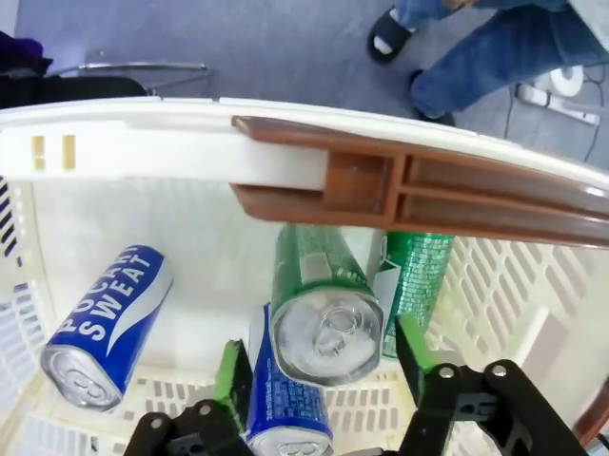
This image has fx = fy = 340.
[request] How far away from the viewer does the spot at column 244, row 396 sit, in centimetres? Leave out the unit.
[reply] 11.9
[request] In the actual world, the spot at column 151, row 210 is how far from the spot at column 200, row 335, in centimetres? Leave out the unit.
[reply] 12.2
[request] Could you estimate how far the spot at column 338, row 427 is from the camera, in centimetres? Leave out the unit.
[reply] 26.6
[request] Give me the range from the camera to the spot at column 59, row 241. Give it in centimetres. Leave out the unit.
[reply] 24.9
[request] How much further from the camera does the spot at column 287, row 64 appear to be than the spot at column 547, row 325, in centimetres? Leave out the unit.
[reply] 74.9
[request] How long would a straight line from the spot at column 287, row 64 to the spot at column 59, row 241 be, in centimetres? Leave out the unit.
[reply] 83.9
